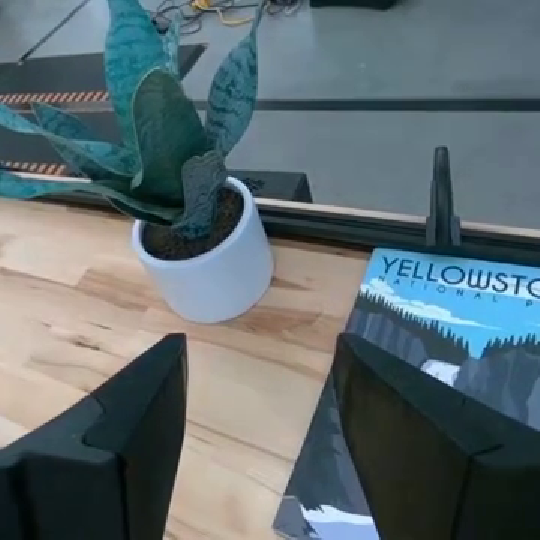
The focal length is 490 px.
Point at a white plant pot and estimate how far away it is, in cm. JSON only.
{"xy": [212, 285], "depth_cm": 36.5}
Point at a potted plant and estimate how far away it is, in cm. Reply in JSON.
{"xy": [201, 246], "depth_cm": 35.6}
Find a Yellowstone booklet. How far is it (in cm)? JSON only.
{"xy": [504, 327], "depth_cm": 32.0}
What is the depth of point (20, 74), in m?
3.479
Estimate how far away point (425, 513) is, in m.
0.069
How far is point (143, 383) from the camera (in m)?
0.080
